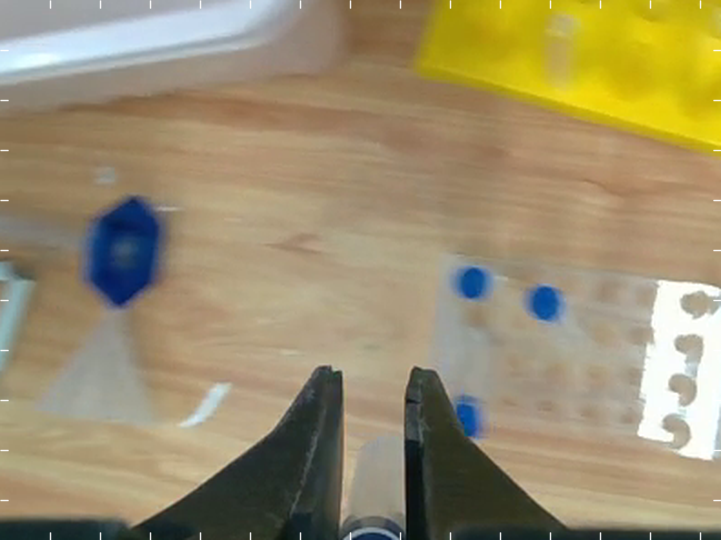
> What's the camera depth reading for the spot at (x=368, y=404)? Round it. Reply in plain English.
The depth is 12 centimeters.
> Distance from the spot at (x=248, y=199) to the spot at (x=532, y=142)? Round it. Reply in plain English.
It's about 15 centimeters.
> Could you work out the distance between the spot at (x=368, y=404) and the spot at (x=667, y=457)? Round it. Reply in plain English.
Somewhere around 29 centimeters.
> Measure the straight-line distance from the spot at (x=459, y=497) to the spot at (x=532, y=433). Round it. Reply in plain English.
Around 31 centimeters.
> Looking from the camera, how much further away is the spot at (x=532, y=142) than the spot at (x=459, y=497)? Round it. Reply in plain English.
It's 29 centimeters farther away.
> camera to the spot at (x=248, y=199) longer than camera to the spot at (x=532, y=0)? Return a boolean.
true
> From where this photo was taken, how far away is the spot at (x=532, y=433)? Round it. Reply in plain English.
About 38 centimeters from the camera.
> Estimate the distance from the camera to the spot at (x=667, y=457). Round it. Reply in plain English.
About 36 centimeters.
